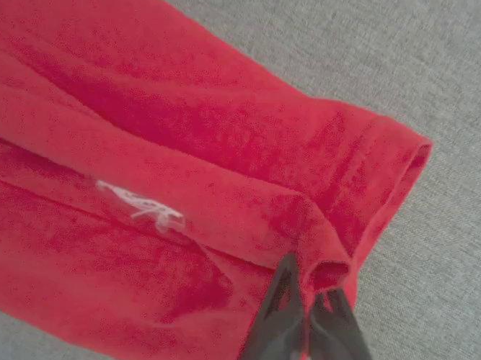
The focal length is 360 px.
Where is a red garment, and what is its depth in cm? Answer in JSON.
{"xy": [112, 99], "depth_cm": 13.1}
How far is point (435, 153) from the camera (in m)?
0.141
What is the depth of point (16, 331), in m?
0.141
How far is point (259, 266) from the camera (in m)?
0.132
